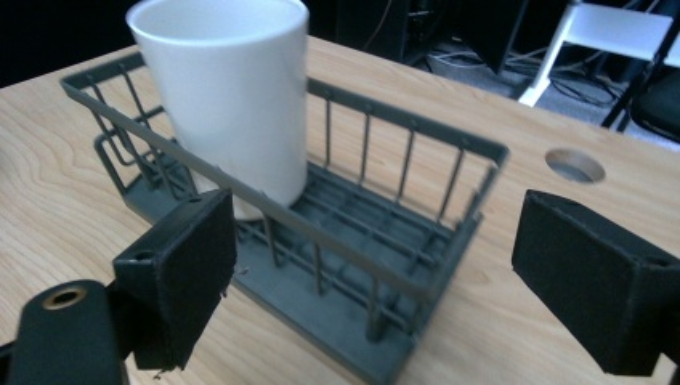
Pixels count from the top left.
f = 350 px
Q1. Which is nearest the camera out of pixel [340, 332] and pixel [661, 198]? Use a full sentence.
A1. Depth-wise, of pixel [340, 332] and pixel [661, 198], the nearer is pixel [340, 332].

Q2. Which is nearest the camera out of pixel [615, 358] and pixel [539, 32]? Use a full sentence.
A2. Depth-wise, of pixel [615, 358] and pixel [539, 32], the nearer is pixel [615, 358].

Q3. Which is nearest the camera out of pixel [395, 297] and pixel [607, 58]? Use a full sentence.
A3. Depth-wise, of pixel [395, 297] and pixel [607, 58], the nearer is pixel [395, 297].

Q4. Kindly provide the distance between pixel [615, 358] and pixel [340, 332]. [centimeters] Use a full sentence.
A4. Taking depth into account, pixel [615, 358] and pixel [340, 332] are 13.6 cm apart.

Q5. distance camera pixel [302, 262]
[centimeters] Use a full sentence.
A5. The picture puts pixel [302, 262] at a depth of 20.4 cm.

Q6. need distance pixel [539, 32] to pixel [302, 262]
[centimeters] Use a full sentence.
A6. The distance from pixel [539, 32] to pixel [302, 262] is 203.7 cm.

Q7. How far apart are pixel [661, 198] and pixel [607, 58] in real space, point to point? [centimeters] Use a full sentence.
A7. Measured in 3D, the distance from pixel [661, 198] to pixel [607, 58] is 181.3 cm.

